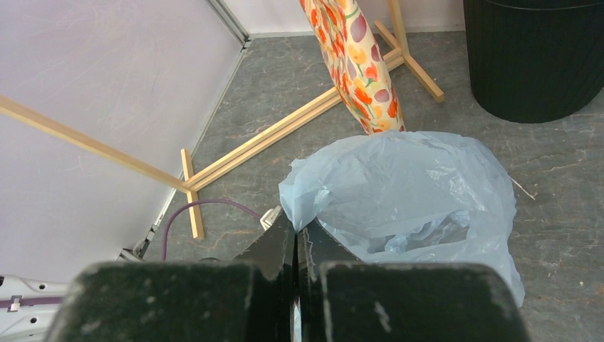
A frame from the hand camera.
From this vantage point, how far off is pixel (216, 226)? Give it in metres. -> 0.705 metres
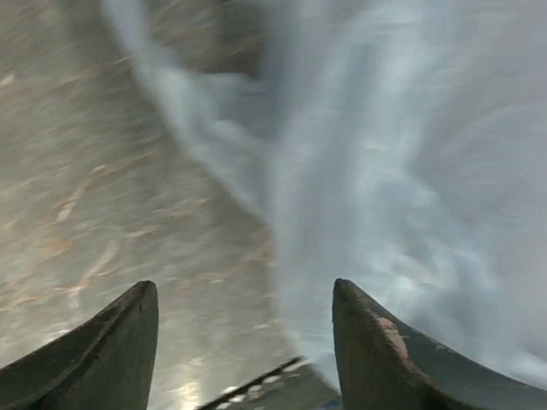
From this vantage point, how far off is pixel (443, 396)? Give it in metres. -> 0.070 metres
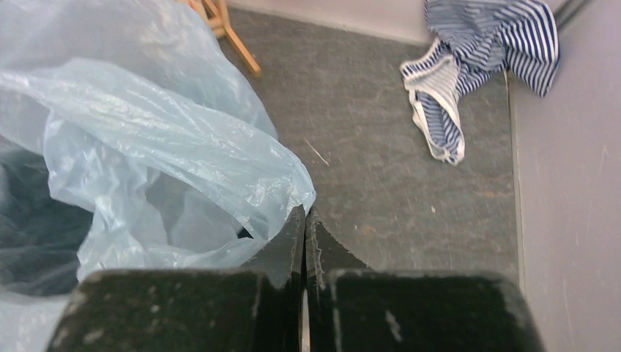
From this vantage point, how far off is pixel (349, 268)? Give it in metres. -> 0.077 metres
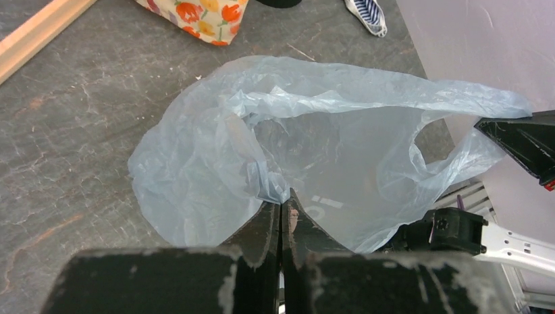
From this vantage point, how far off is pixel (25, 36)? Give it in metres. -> 0.388 metres
